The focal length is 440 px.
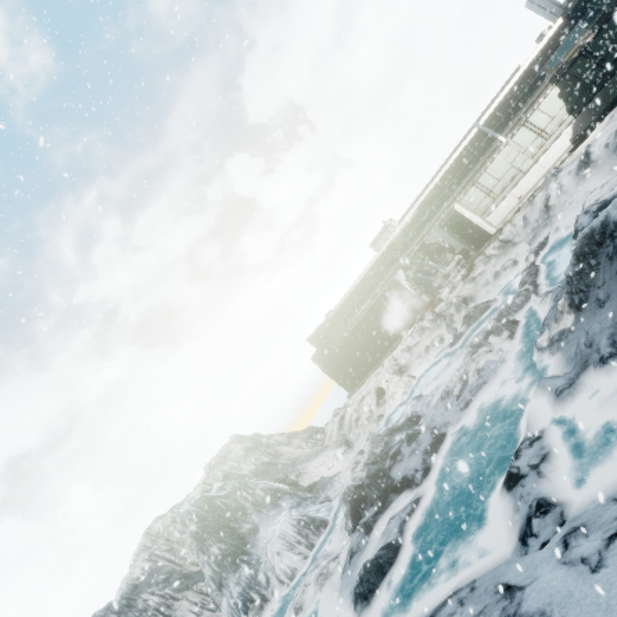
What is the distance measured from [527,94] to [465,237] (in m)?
10.8

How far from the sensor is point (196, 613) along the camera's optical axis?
20403 millimetres

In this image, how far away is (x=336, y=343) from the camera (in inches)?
1251

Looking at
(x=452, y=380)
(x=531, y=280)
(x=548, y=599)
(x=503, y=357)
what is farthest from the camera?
(x=531, y=280)

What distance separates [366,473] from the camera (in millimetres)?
15718

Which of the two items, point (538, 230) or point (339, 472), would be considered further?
point (339, 472)

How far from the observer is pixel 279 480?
25.3 metres

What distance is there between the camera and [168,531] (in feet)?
84.4

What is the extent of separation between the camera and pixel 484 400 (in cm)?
1421

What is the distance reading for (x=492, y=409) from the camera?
44.4 ft

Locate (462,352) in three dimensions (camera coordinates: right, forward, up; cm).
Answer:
(627, 1934, -181)

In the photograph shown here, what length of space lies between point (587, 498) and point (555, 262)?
1238 cm

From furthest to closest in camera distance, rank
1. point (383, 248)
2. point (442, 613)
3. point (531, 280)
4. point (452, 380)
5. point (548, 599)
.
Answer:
point (383, 248) > point (531, 280) > point (452, 380) > point (442, 613) > point (548, 599)

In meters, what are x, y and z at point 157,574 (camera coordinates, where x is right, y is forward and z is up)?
(-8.07, 23.06, -14.08)

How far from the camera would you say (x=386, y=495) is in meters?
14.7

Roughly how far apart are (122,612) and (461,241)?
26.1 metres

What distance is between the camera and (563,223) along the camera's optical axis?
64.7ft

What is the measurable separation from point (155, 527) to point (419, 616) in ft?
71.7

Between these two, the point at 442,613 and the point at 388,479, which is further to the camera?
the point at 388,479

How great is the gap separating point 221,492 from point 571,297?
21.3 m

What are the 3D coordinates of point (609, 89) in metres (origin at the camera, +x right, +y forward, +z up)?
(14.03, 22.49, 10.38)

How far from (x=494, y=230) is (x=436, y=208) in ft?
32.4

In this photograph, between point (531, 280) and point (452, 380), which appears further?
point (531, 280)
